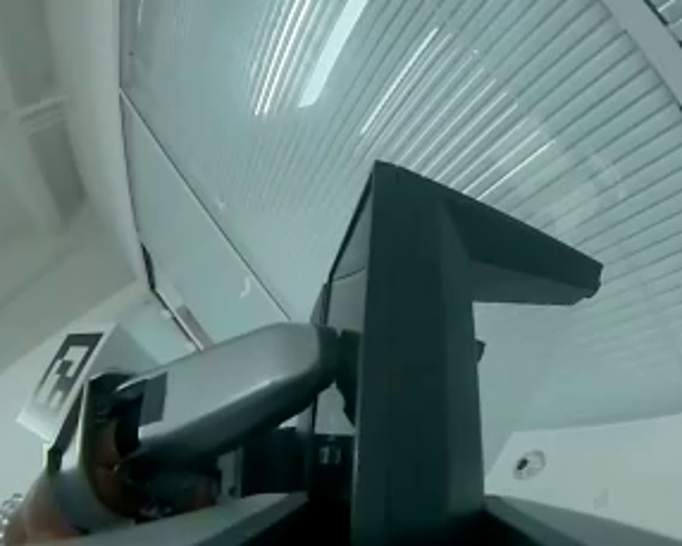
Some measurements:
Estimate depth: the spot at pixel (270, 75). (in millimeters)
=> Maybe 704 millimeters.
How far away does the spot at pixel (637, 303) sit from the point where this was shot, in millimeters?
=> It's about 399 millimeters away.
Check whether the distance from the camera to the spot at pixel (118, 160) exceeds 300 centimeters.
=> nope
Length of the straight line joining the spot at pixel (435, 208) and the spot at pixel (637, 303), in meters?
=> Approximately 0.473 meters.
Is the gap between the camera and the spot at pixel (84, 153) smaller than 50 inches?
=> nope
